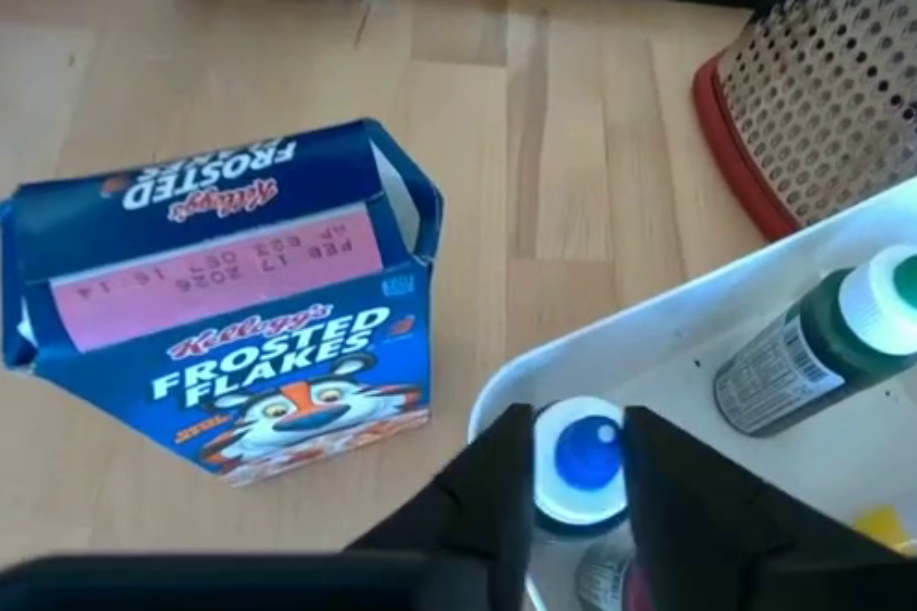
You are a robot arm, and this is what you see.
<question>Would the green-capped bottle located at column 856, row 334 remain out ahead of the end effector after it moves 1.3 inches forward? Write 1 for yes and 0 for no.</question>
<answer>1</answer>
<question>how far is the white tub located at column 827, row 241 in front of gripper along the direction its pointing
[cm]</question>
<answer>9.6</answer>
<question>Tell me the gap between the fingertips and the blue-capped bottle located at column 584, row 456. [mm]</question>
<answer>13</answer>
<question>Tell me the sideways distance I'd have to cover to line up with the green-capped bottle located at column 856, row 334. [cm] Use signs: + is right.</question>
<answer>+8.2</answer>
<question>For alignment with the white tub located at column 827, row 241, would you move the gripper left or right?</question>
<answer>right</answer>
